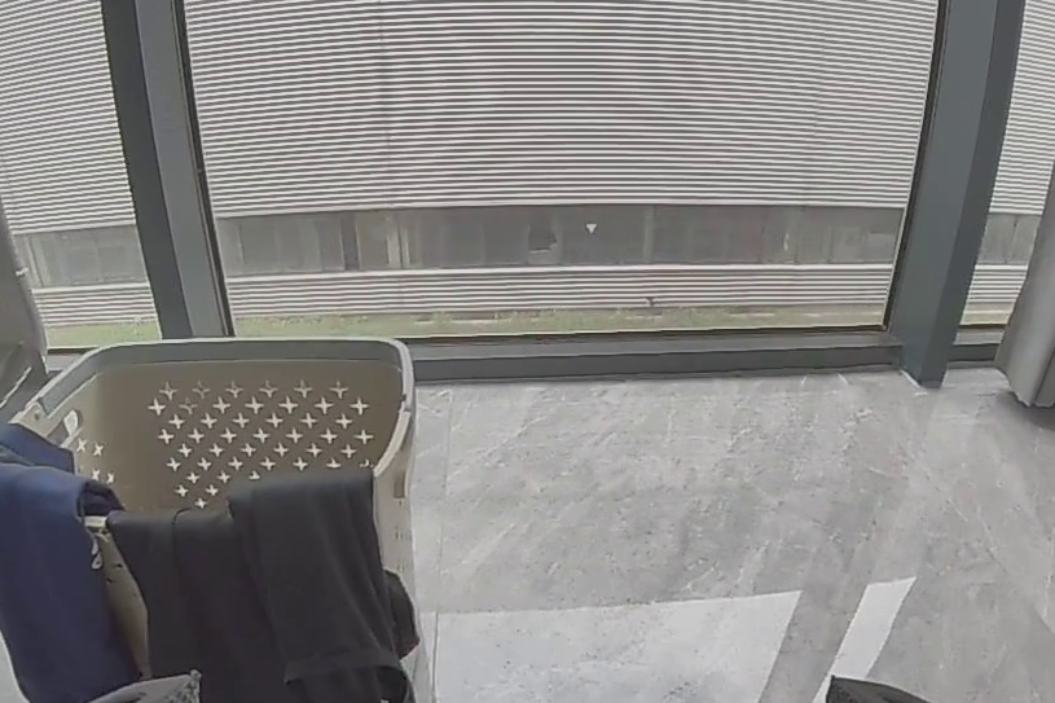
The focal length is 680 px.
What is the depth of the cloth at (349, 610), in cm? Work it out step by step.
Real span ~ 9.2 cm
Opposite edges: (272, 634), (392, 598)
Apparent span = sqrt((392 - 272)**2 + (634 - 598)**2) = 125 px
Depth = focal length * real span / apparent span = 680 * 9.2 / 125 = 50.0 cm
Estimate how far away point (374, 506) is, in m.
0.473
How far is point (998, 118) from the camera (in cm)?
100.6
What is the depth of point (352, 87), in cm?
113.9
